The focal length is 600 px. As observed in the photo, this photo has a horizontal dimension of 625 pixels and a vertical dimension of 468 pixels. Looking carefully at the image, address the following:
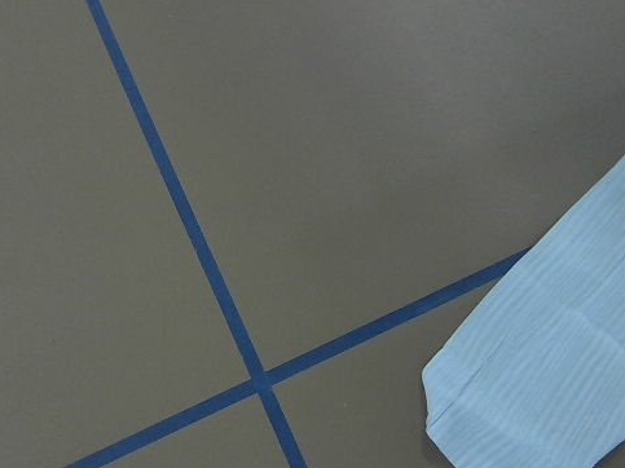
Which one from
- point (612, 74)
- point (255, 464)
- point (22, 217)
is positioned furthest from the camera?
point (612, 74)

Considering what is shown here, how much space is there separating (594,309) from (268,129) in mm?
258

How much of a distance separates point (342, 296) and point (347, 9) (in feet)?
0.77

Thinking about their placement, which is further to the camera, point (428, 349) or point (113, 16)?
point (113, 16)

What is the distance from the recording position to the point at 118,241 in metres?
0.42

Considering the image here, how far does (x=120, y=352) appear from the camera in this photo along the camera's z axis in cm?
39.4

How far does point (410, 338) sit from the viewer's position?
0.40 meters

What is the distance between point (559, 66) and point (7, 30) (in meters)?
0.43

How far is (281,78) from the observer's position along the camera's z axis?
1.530 feet

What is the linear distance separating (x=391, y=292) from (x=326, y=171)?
0.329ft

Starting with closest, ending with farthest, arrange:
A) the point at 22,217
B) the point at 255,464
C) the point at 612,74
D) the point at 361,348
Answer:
1. the point at 255,464
2. the point at 361,348
3. the point at 22,217
4. the point at 612,74

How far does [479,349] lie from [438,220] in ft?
0.31

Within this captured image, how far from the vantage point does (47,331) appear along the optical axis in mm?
398

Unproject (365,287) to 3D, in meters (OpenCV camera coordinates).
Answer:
(0.036, 0.037, 0.412)

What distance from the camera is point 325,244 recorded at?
422mm

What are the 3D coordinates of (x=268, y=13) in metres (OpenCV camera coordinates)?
(-0.035, -0.176, 0.486)

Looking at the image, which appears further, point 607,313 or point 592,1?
point 592,1

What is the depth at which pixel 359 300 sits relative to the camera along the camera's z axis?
0.41 m

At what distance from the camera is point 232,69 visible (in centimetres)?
46.8

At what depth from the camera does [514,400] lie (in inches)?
15.23

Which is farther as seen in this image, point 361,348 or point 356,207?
point 356,207

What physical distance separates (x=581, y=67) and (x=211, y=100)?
28.2 centimetres

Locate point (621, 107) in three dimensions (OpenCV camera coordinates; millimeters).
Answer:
(229, -93, 462)
